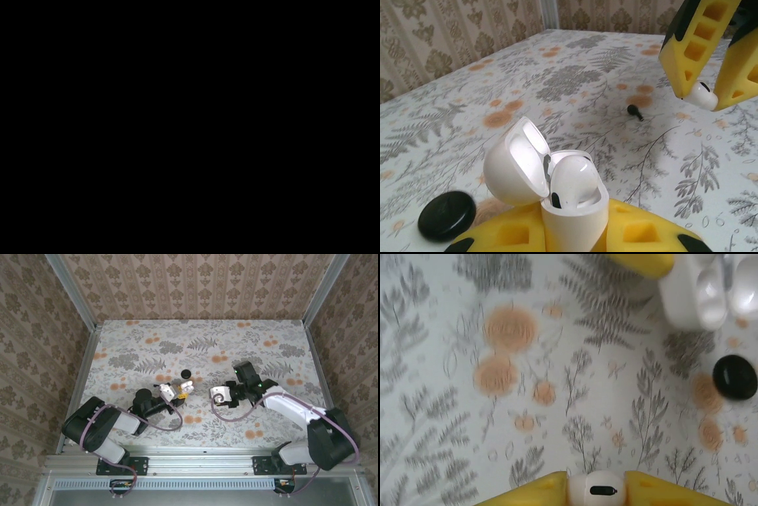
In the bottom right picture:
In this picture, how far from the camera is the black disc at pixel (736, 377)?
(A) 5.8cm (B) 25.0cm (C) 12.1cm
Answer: B
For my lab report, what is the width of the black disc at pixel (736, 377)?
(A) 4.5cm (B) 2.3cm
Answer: A
